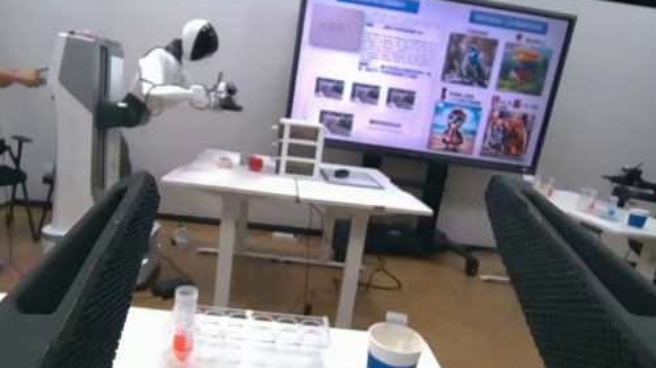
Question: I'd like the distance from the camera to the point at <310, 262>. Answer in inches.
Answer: 118.3 in.

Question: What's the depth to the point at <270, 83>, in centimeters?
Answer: 337.5 cm.

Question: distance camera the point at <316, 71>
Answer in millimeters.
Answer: 3110 mm.

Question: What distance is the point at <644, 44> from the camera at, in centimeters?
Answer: 348.1 cm.

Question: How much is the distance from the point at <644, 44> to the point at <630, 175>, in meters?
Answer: 1.252 m.

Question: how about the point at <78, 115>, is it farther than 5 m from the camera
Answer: No.

